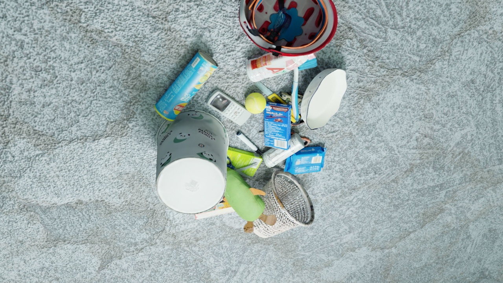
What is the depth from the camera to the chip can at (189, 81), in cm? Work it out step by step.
Edge pixels: (210, 56), (160, 115)
Real size parallel to the image plane ≈ 21.9 cm
Apparent size = sqrt((210 - 160)^2 + (115 - 56)^2) = 77 px
Focal length ≈ 360 px
Distance from the camera = focal length * real size / apparent size = 360 * 21.9 / 77 = 102.4 cm
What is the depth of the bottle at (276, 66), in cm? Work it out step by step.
Edge pixels: (247, 75), (315, 53)
Real size parallel to the image plane ≈ 20.0 cm
Apparent size = sqrt((315 - 247)^2 + (75 - 53)^2) = 71 px
Distance from the camera = focal length * real size / apparent size = 360 * 20.0 / 71 = 101.4 cm
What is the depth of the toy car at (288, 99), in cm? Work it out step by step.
Edge pixels: (279, 95), (302, 97)
Real size parallel to the image plane ≈ 7.4 cm
Apparent size = sqrt((302 - 279)^2 + (97 - 95)^2) = 23 px
Distance from the camera = focal length * real size / apparent size = 360 * 7.4 / 23 = 115.8 cm
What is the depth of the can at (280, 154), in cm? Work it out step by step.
Edge pixels: (264, 162), (301, 139)
Real size parallel to the image plane ≈ 15.4 cm
Apparent size = sqrt((301 - 264)^2 + (162 - 139)^2) = 44 px
Distance from the camera = focal length * real size / apparent size = 360 * 15.4 / 44 = 126.0 cm
